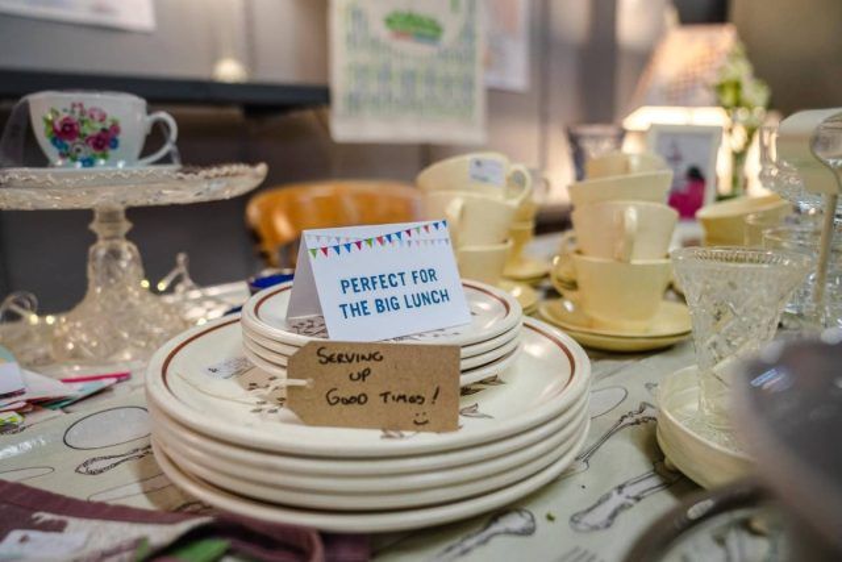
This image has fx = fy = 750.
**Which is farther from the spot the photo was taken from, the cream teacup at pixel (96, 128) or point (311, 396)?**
Between the cream teacup at pixel (96, 128) and point (311, 396), the more distant from the lens is the cream teacup at pixel (96, 128).

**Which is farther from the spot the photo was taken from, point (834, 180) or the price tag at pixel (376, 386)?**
Between point (834, 180) and the price tag at pixel (376, 386), the more distant from the lens is point (834, 180).

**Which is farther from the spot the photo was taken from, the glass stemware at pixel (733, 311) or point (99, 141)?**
Between the glass stemware at pixel (733, 311) and point (99, 141), the more distant from the lens is point (99, 141).

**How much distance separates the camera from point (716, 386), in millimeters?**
Relative to the camera, point (716, 386) sits at a depth of 471 millimeters.

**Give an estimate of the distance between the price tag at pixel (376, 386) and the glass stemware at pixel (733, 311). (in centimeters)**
The distance of the price tag at pixel (376, 386) from the glass stemware at pixel (733, 311) is about 22.6 centimeters.

